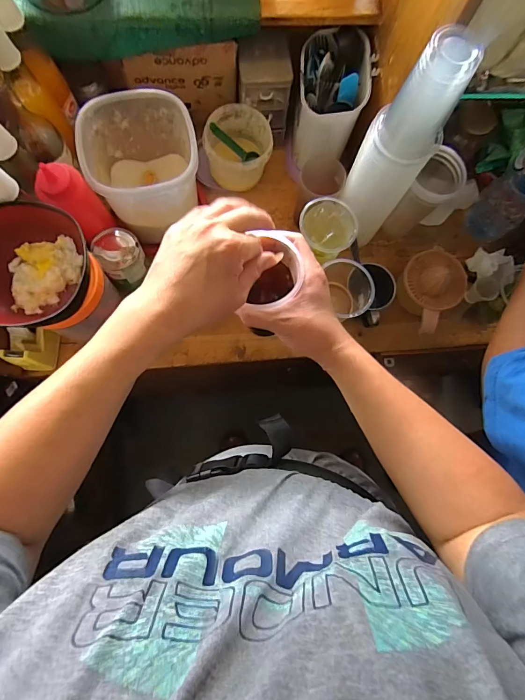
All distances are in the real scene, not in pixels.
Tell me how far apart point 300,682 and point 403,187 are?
0.593 m

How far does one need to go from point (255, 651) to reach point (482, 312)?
68.7 cm

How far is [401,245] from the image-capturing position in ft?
2.477

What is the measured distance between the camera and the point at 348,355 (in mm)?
383

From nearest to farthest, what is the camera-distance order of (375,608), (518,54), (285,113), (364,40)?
(375,608), (518,54), (364,40), (285,113)

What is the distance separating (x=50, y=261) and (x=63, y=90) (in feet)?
1.092

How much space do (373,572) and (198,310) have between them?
22.4cm

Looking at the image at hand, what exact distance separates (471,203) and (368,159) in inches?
12.21

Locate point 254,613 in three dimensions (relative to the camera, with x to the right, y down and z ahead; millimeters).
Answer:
(-5, 151, 216)

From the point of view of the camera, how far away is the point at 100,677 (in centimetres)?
17.6

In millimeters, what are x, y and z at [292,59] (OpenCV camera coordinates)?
(50, -489, 634)

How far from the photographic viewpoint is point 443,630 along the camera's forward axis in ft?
0.623

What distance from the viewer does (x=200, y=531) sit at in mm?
279

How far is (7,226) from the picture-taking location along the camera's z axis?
481 millimetres

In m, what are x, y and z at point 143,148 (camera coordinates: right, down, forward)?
(-0.206, -0.350, 0.654)

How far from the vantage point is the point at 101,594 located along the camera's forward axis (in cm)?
22.0

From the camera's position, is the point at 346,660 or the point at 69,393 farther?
the point at 69,393

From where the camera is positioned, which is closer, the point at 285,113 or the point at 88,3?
the point at 88,3

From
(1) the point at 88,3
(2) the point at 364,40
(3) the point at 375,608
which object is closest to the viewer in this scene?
(3) the point at 375,608

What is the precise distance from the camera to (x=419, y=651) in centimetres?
17.9

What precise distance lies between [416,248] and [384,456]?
0.518 m

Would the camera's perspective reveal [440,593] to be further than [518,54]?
No

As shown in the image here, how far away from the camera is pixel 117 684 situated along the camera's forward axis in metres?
0.174
